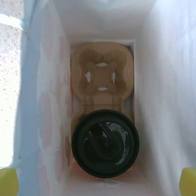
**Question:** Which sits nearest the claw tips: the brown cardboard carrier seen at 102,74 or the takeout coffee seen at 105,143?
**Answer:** The takeout coffee.

